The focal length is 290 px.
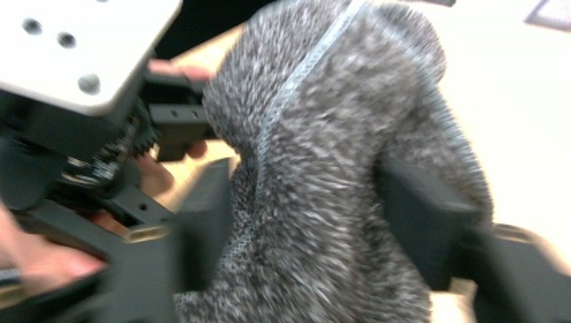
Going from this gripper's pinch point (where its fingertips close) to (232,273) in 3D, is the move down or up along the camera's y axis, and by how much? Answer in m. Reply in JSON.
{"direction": "down", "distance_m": 0.033}

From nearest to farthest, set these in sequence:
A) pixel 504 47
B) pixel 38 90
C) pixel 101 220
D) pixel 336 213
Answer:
1. pixel 38 90
2. pixel 336 213
3. pixel 101 220
4. pixel 504 47

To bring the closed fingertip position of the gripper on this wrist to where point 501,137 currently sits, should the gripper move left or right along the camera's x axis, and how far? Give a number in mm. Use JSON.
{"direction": "right", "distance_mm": 201}

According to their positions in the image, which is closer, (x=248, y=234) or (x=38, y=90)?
(x=38, y=90)

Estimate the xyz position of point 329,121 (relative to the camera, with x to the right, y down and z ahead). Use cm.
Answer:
(1.3, -1.2, 8.9)

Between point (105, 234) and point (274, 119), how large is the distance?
0.074m

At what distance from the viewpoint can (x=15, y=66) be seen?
0.068 metres

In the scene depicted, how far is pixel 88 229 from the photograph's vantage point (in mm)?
102

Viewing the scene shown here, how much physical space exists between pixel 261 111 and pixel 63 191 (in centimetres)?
8.0

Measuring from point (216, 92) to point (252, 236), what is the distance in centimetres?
5.1

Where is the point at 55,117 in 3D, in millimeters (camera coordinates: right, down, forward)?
(-64, -12, 81)

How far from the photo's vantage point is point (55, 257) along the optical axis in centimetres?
10.1

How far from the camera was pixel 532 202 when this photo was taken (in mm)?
234

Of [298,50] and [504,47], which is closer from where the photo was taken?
[298,50]

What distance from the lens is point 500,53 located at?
0.373 m

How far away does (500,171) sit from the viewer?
25.5 centimetres

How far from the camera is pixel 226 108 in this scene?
0.100 m

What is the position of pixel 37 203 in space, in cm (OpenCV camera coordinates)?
(-8.2, 1.4, 9.6)

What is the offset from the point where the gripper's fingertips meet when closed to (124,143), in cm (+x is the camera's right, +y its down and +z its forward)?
(-7.4, -1.4, 0.6)

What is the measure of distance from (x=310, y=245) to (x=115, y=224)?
0.280 feet

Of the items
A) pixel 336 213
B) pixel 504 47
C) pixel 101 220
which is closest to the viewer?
pixel 336 213

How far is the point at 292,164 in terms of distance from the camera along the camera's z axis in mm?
93

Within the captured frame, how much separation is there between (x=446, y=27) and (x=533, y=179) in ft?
0.918

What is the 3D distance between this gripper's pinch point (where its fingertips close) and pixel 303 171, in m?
0.021

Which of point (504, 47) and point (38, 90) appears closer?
point (38, 90)

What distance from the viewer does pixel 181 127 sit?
14.2cm
